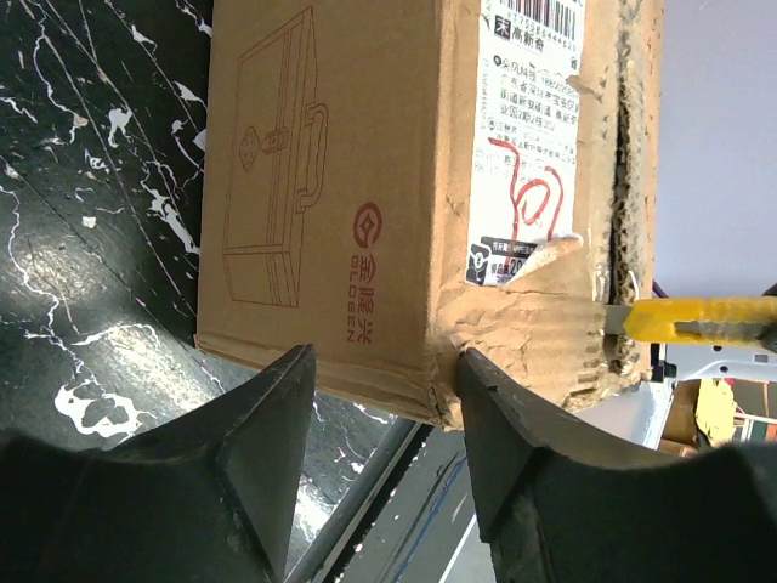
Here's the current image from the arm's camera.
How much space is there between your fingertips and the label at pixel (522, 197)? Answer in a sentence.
From the fingertips, the distance to the label at pixel (522, 197) comes to 0.072m.
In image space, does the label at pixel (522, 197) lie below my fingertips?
No.
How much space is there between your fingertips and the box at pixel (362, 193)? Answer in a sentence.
From the fingertips, the distance to the box at pixel (362, 193) comes to 0.056m.
